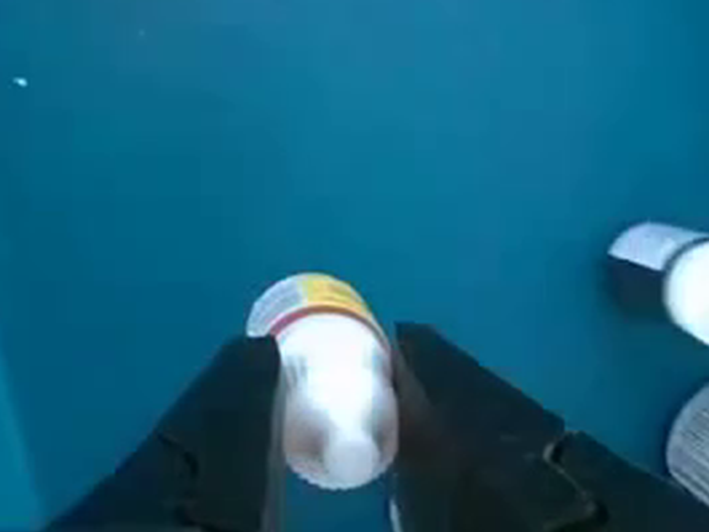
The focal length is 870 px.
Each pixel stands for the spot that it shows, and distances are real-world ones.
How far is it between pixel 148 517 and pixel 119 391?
0.410 feet

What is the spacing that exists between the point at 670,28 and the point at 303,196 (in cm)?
8.3

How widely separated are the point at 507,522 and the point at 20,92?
138 mm

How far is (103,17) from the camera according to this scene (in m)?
0.168

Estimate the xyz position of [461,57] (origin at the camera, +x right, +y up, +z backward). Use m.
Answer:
(0.021, 0.043, -0.179)

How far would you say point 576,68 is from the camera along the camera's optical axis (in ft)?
0.600

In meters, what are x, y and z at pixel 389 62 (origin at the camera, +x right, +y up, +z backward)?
(0.007, 0.042, -0.177)

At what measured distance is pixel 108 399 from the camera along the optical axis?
17.9cm

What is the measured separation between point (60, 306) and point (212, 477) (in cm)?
12.0

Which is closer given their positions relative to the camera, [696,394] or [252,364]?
[252,364]

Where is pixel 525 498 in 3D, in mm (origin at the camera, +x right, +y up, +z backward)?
(12, -17, -67)

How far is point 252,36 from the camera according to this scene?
0.566 ft

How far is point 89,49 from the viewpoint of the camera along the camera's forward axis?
16.8cm

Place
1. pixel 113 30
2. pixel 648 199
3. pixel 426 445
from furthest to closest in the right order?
pixel 648 199 → pixel 113 30 → pixel 426 445

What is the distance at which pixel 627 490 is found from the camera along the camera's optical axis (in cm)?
6.8

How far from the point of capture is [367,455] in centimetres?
9.1

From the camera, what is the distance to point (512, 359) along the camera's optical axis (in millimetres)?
190

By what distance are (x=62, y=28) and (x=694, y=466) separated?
15.3 cm

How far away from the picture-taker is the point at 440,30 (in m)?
0.178

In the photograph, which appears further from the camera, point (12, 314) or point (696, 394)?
point (696, 394)

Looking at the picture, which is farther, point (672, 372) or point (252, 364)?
point (672, 372)

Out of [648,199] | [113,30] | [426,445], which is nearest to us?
[426,445]

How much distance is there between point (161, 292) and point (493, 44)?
0.085m
